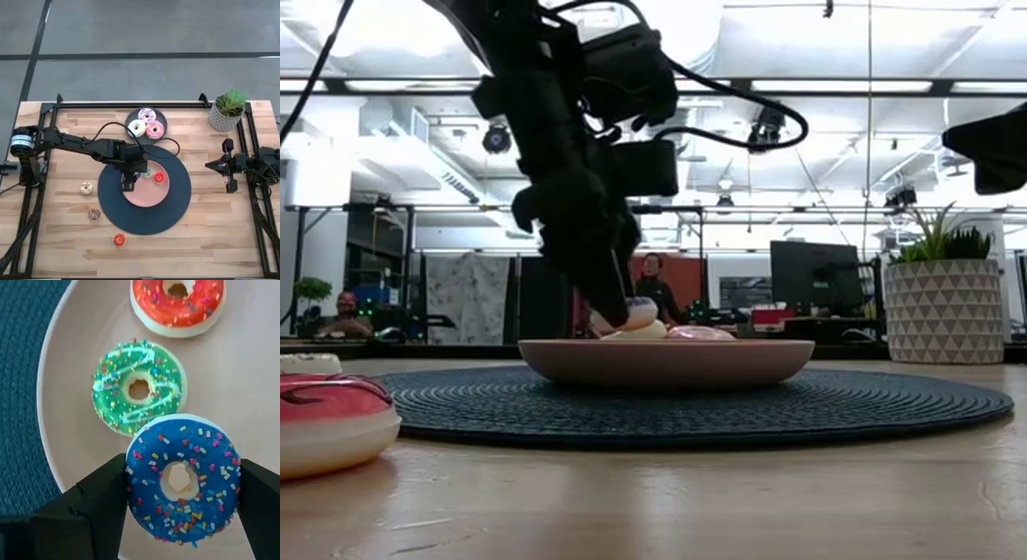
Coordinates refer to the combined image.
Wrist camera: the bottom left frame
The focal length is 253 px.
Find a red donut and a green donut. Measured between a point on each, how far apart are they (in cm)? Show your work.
Red donut: at (177, 304), depth ~ 12.3 cm
Green donut: at (138, 387), depth ~ 12.9 cm
Difference across the image ~ 4.5 cm
Depth difference = 12.9 - 12.3 = 0.6 cm
Distance = sqrt(difference across the image**2 + depth difference**2) = sqrt(4.5**2 + 0.6**2) = 4.5 cm
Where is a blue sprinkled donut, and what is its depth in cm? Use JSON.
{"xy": [181, 479], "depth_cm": 9.4}
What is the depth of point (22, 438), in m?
0.147
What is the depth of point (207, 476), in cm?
8.6
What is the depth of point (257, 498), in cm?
8.2
